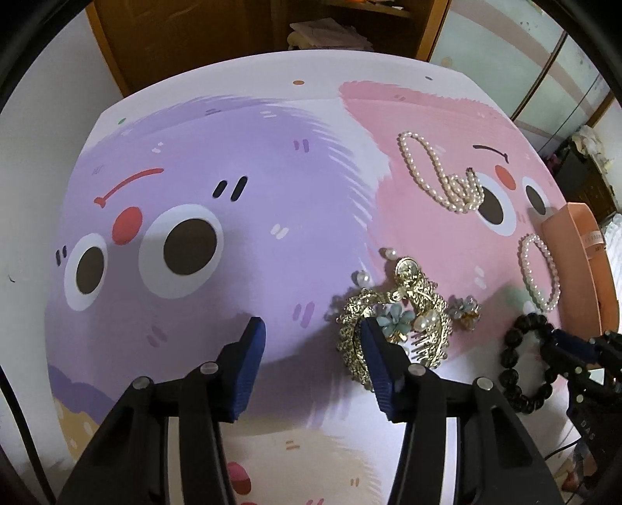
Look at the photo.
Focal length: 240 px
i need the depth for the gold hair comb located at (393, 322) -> 5.0 inches.
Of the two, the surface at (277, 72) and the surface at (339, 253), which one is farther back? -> The surface at (277, 72).
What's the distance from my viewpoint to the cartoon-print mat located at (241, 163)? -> 6.5 inches.
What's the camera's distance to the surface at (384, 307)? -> 5.2 inches.
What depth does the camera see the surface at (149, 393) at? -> 2.4 inches.
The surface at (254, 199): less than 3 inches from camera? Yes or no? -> No.
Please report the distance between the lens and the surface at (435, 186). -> 6.6 inches.
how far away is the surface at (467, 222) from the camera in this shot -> 6.2 inches.
